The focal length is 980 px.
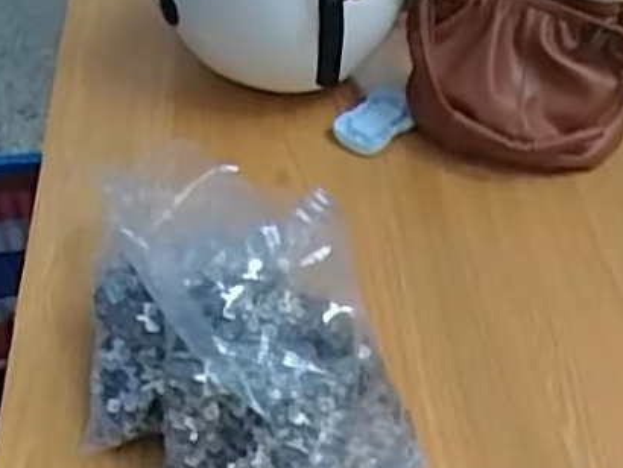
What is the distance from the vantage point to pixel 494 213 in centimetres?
85.7

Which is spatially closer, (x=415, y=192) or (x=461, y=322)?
(x=461, y=322)

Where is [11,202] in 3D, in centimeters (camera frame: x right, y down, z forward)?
(-42.2, -4.4, 138.1)

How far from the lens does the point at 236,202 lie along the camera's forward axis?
698 mm

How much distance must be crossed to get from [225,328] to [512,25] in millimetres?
452

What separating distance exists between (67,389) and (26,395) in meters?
0.034

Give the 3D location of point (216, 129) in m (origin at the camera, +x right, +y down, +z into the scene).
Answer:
(-0.094, -0.103, 0.973)

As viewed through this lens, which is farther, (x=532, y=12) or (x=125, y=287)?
(x=532, y=12)

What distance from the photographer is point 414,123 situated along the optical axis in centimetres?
94.1

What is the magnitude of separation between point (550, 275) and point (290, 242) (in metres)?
0.338

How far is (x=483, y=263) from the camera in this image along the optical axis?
31.85 inches

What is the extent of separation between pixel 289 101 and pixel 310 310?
378 mm

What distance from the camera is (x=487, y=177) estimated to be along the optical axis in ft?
2.983

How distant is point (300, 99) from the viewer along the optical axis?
96.9 centimetres

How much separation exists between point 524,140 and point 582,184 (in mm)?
66

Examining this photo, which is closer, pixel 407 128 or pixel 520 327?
pixel 520 327

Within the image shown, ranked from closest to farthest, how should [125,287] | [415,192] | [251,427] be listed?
[251,427] < [125,287] < [415,192]

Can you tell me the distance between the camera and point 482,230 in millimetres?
835

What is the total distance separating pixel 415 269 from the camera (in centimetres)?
80.7

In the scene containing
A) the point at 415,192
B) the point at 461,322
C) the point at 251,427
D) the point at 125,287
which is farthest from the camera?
the point at 415,192

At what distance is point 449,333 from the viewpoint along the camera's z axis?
76.6 cm

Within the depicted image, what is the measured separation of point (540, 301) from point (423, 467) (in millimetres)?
193

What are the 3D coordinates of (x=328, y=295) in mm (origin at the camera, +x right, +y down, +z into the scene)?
(11, 40, 635)
